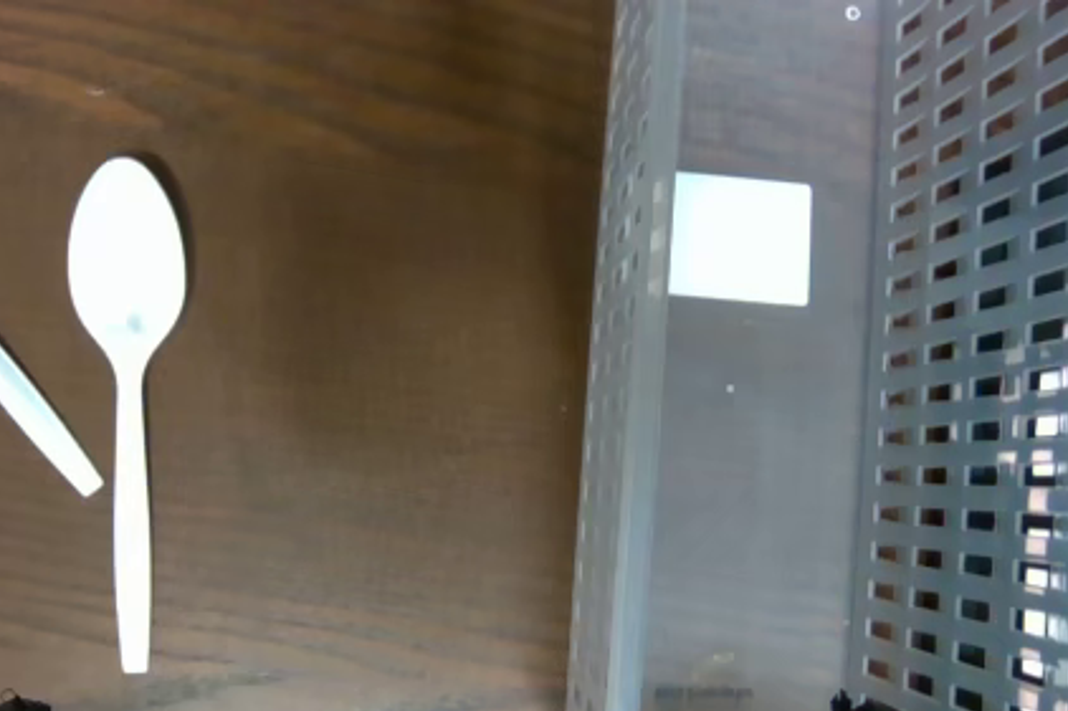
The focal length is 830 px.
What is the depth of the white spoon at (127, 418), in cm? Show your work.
Real size ≈ 17.4 cm
Edge pixels: (127, 158), (127, 671)
Size in the image = 671 - 158 = 513 px
Depth = focal length * real size / size in the image = 830 * 17.4 / 513 = 28.2 cm
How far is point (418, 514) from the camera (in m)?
0.288
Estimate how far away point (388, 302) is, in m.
0.289
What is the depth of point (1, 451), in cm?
27.4
